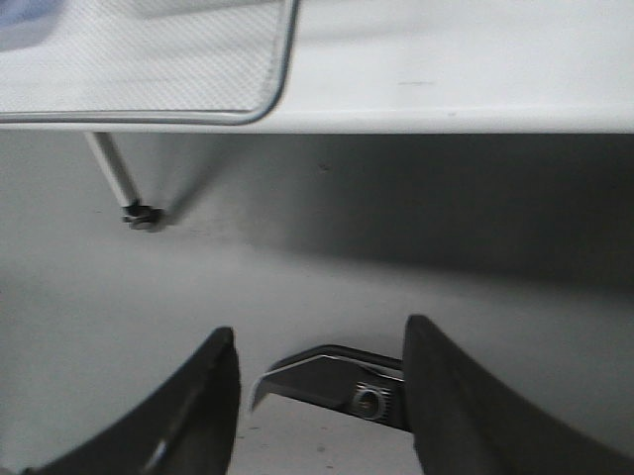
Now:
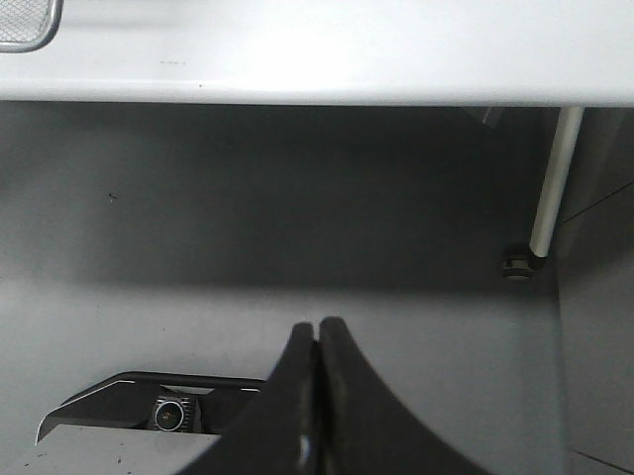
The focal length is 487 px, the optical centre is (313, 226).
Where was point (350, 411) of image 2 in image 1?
on the gripper
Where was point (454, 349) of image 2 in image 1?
out of view
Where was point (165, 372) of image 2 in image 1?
[366, 352]
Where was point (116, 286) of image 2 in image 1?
[323, 259]
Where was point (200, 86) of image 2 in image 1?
[451, 115]
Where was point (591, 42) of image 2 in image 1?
out of view
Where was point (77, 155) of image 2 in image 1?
hidden
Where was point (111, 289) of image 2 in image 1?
[319, 261]
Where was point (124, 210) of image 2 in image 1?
[334, 183]
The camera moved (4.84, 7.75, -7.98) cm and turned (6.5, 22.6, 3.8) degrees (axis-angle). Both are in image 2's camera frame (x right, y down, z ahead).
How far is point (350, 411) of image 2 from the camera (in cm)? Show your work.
Match in image 1: it moves with the camera, so can't triangulate
Depth ≈ 7.7 cm
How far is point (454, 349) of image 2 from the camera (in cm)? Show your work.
Match in image 1: out of view, so can't triangulate
Depth ≈ 103.2 cm
